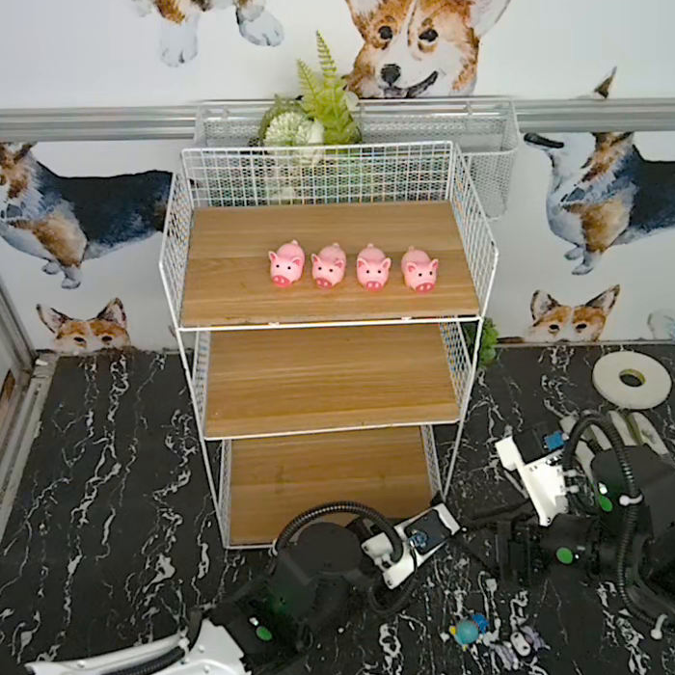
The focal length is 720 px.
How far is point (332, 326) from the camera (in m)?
0.698
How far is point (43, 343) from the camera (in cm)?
125.2
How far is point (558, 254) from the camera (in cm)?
114.5
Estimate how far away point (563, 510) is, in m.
0.703
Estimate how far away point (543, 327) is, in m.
1.256
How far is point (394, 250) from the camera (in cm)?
72.2
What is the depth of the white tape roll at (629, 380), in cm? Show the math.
Opposite edges: (590, 380), (668, 380)
Actual span ≈ 12.8 cm
Apparent span = 668 − 590 = 78 px
Depth = focal length × actual span ÷ apparent span = 720 × 12.8 ÷ 78 = 118.2 cm
